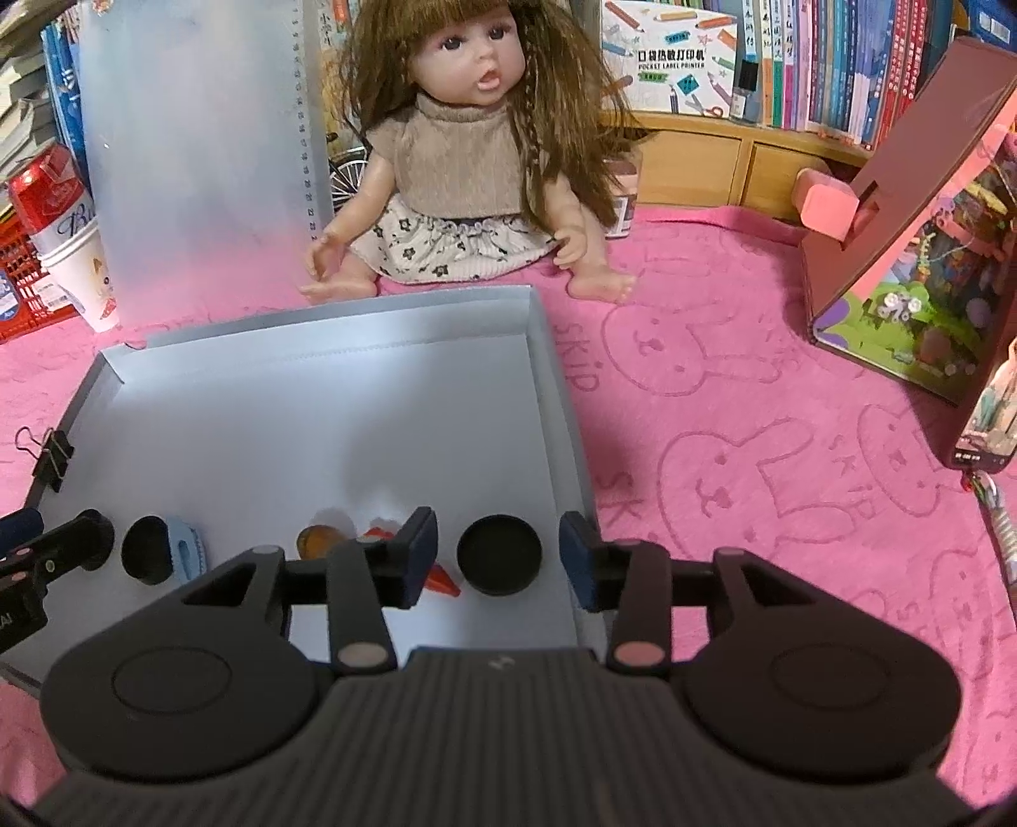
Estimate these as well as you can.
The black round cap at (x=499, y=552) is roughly 0.03 m across.
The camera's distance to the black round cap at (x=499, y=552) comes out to 0.18 m.
